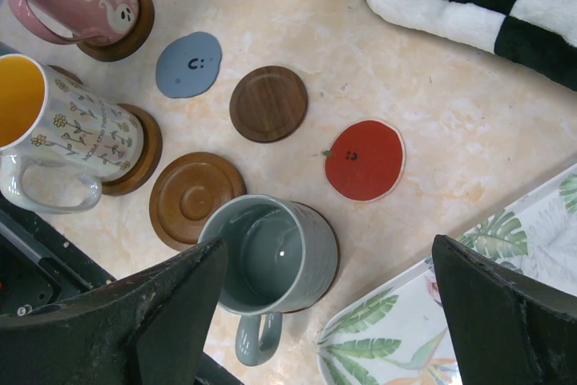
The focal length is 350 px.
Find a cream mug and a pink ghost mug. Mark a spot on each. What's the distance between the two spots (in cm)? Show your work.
Cream mug: pixel (65, 130), depth ≈ 29.6 cm
Pink ghost mug: pixel (98, 20), depth ≈ 38.4 cm
Difference in the image plane ≈ 14.3 cm
Depth difference = 38.4 - 29.6 = 8.8 cm
Total distance = √(difference in the image plane² + depth difference²) = √(14.3² + 8.8²) = 16.8 cm
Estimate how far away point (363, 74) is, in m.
0.374
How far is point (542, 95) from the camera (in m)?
0.340
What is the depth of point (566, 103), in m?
0.335
